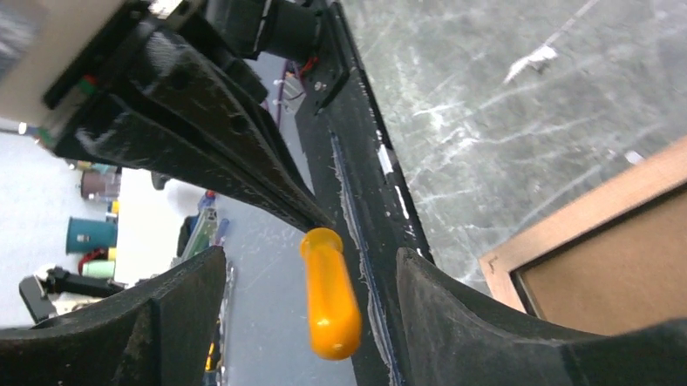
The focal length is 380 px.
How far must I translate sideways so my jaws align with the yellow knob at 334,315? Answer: 0.9 centimeters right
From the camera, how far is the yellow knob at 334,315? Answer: 10.9 centimeters
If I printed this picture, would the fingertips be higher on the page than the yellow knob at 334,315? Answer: yes
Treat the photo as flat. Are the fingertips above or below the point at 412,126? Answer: below
